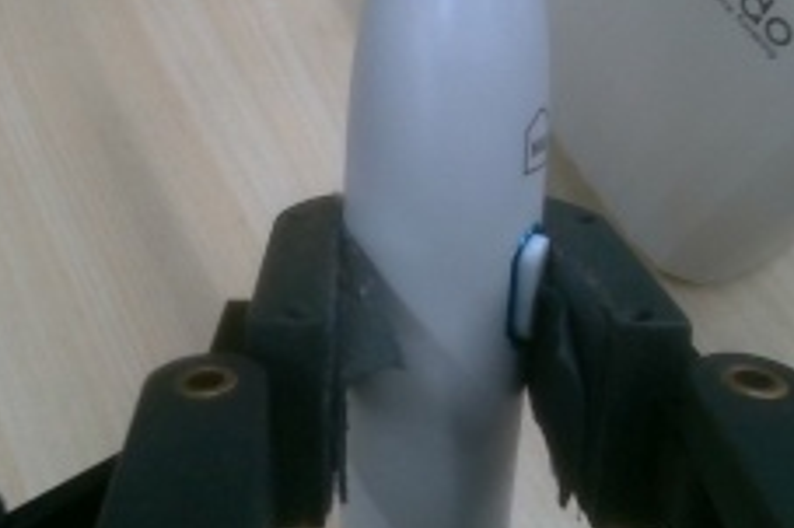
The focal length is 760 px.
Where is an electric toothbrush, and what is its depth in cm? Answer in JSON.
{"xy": [449, 103], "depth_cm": 8.3}
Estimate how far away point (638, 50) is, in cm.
17.9
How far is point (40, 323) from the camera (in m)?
0.21
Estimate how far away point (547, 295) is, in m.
0.09
